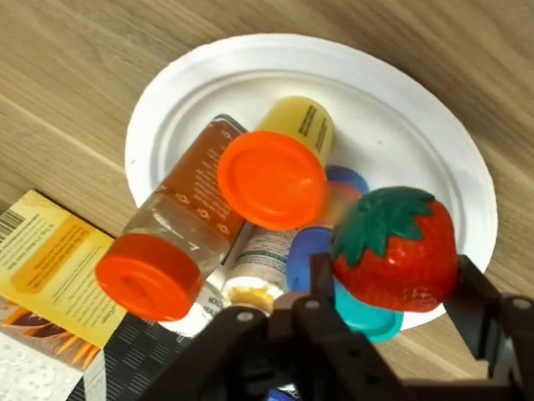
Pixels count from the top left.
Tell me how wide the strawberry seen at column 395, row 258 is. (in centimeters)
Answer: 4 cm
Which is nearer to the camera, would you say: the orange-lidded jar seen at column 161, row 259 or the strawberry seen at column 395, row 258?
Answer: the strawberry
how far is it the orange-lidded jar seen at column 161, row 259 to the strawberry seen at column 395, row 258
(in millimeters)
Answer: 98 mm
